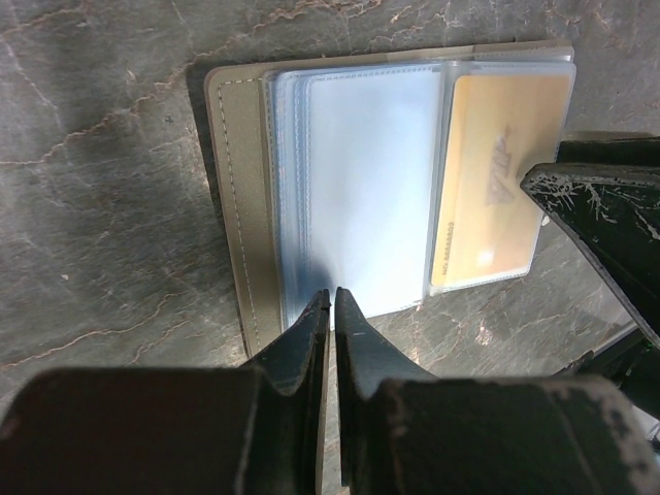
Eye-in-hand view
How far apart are the fingertips and the tan-orange card at pixel (x=507, y=118)?
=> Looks like 9.9 centimetres.
